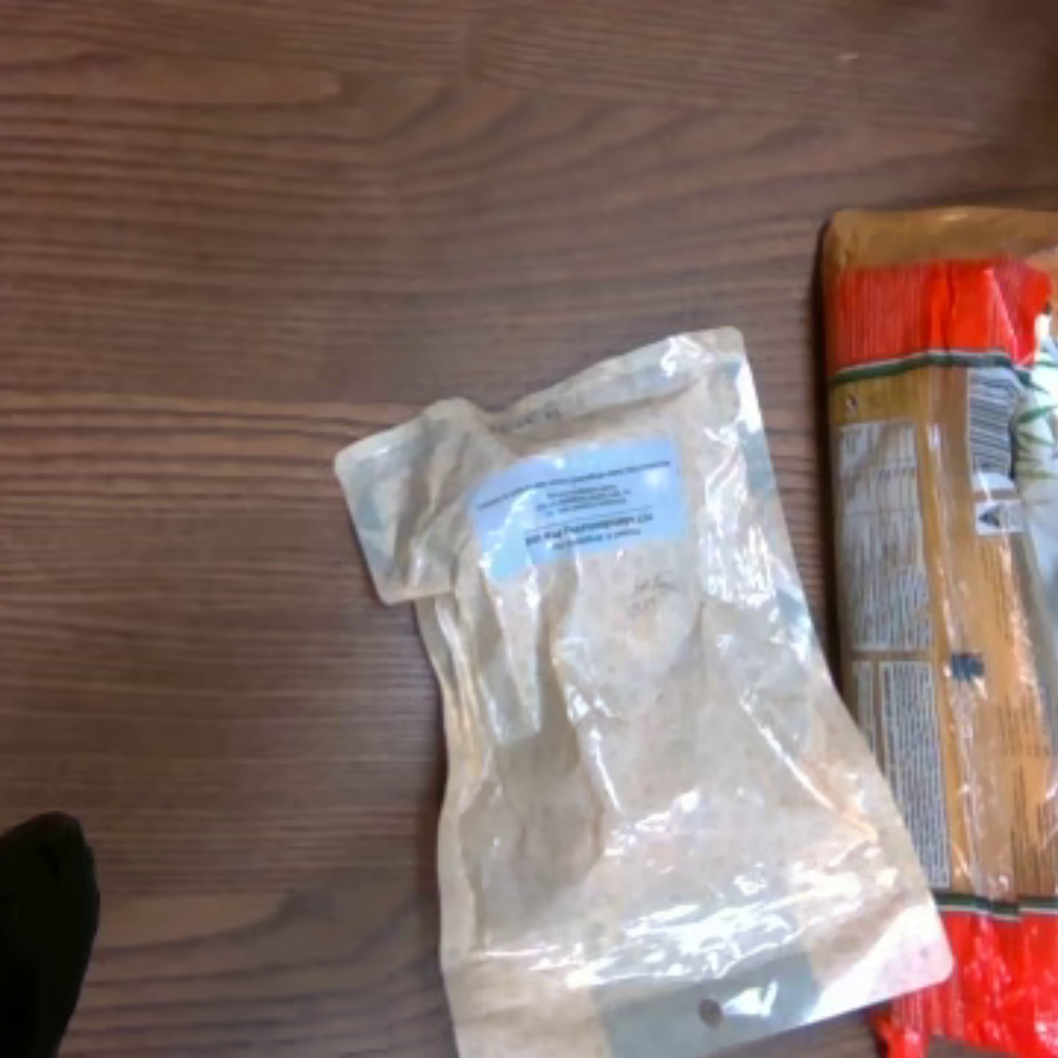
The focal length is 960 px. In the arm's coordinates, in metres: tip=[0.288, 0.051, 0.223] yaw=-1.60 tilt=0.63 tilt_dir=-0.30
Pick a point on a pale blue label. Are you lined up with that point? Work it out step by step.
Pale blue label: at (580, 501)
Where the gripper would land if lowered straight down: (444, 730)
Offset right in the image ≈ 0.039 m
Offset up in the image ≈ 0.073 m
Image right, in the arm's axes = (cos(yaw), sin(yaw)) = (cos(-1.60), sin(-1.60)) = (-0.029, -1.000)
Image up, in the arm's axes = (-sin(yaw), cos(yaw)) = (1.000, -0.029)
Move = offset right · image right + offset up · image up = 0.039 · (-0.029, -1.000) + 0.073 · (1.000, -0.029) = (0.072, -0.041) m
New position = tip + move = (0.288, 0.051) + (0.072, -0.041) = (0.360, 0.010) m
Distance to move = √(0.072² + (-0.041)²) = 0.083 m
Lined up (within 0.02 m)? 0.083 ≥ 0.02, so no
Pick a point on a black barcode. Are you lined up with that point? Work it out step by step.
Black barcode: at (991, 380)
Where the gripper would land if lowered straight down: (444, 730)
Offset right in the image ≈ 0.171 m
Offset up in the image ≈ 0.115 m
Image right, in the arm's axes = (cos(yaw), sin(yaw)) = (cos(-1.60), sin(-1.60)) = (-0.029, -1.000)
Image up, in the arm's axes = (-sin(yaw), cos(yaw)) = (1.000, -0.029)
Move = offset right · image right + offset up · image up = 0.171 · (-0.029, -1.000) + 0.115 · (1.000, -0.029) = (0.110, -0.174) m
New position = tip + move = (0.288, 0.051) + (0.110, -0.174) = (0.398, -0.123) m
Distance to move = √(0.110² + (-0.174)²) = 0.206 m
Lined up (within 0.02 m)? 0.206 ≥ 0.02, so no
